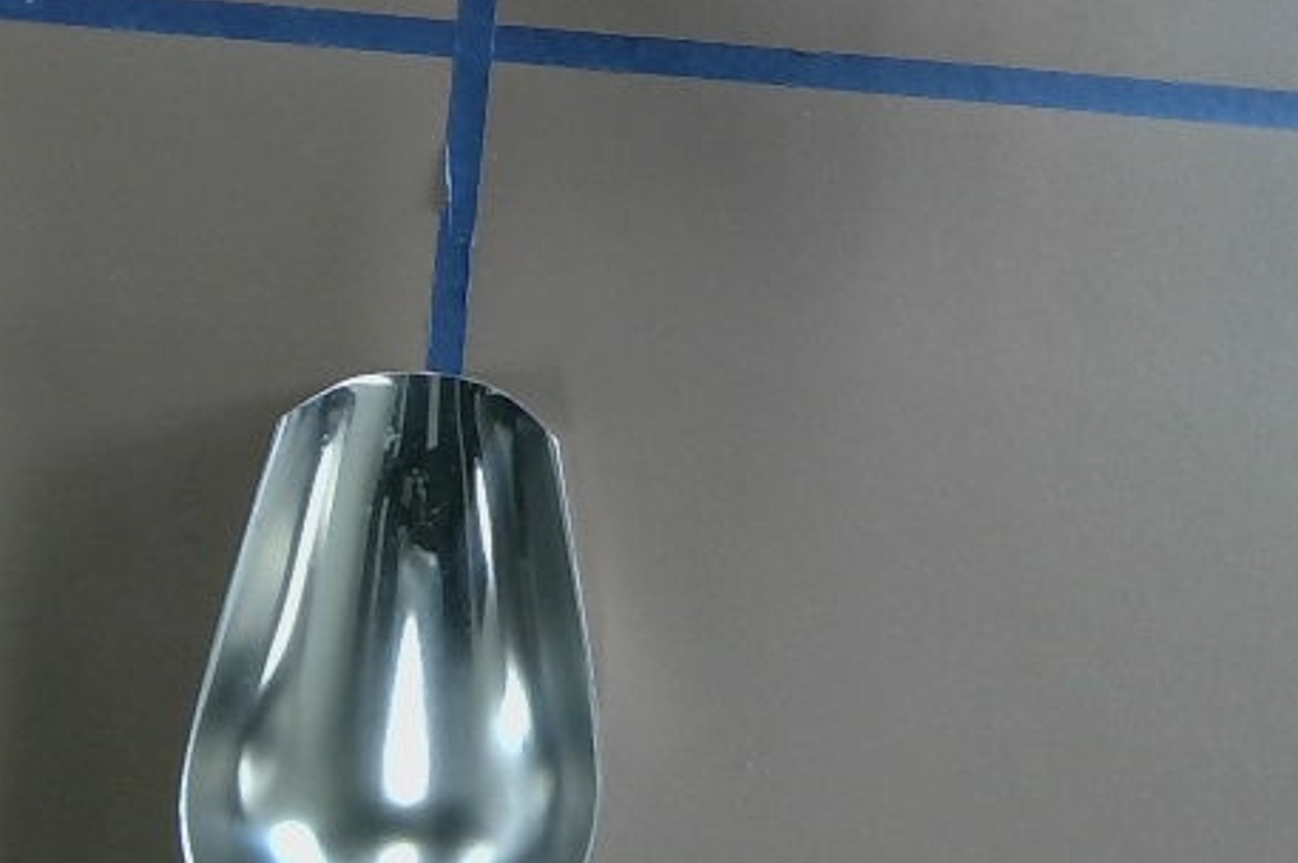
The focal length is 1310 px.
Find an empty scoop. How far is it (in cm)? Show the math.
Location: (390, 722)
Edges: (205, 675), (592, 675)
Size in the image = 592 - 205 = 387 px
Actual size ≈ 9.3 cm
Distance from the camera = focal length * actual size / size in the image = 1310 * 9.3 / 387 = 31.5 cm
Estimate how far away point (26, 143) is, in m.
0.350
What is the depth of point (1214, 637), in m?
0.351
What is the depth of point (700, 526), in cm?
35.0
